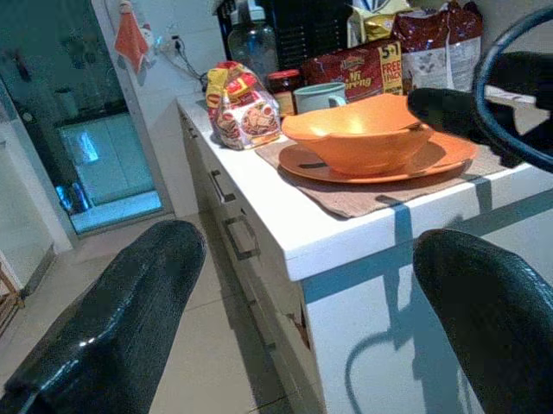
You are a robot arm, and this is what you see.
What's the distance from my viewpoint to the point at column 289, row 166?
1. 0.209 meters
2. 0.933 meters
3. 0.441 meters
3.
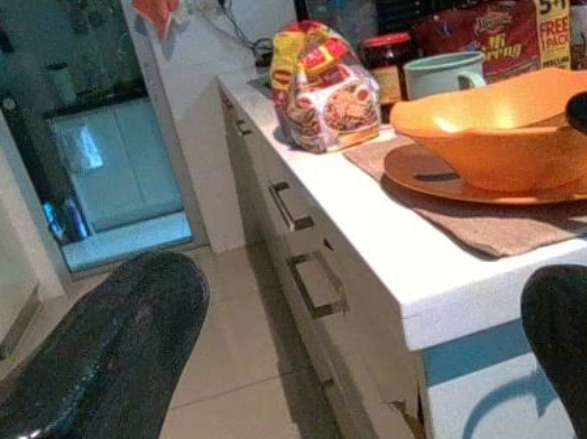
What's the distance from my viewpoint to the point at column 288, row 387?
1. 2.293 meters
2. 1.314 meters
2.
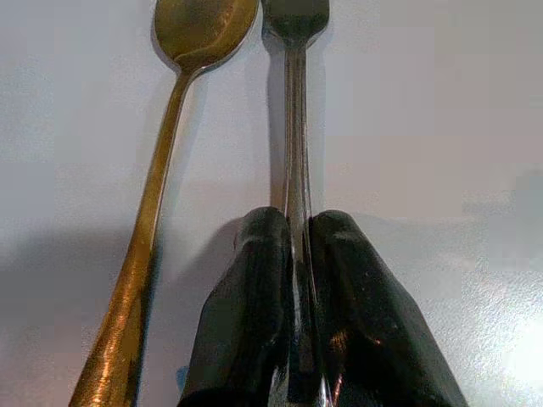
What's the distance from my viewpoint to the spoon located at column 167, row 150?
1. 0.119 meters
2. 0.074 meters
1.
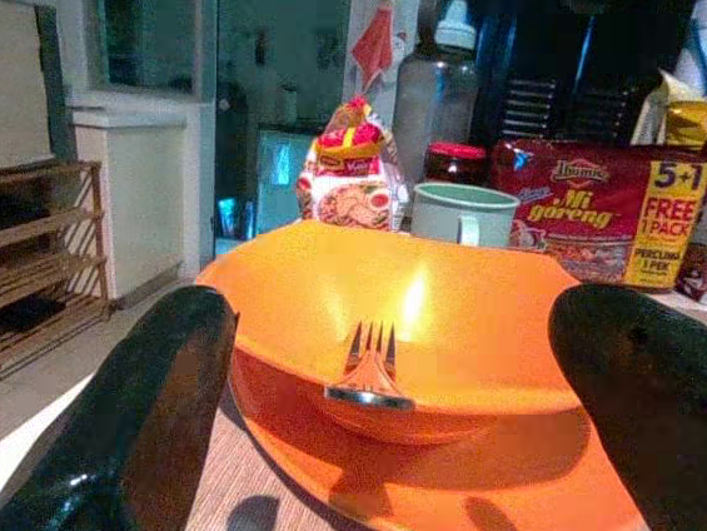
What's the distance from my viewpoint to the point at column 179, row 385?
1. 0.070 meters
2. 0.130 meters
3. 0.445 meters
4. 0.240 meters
1.
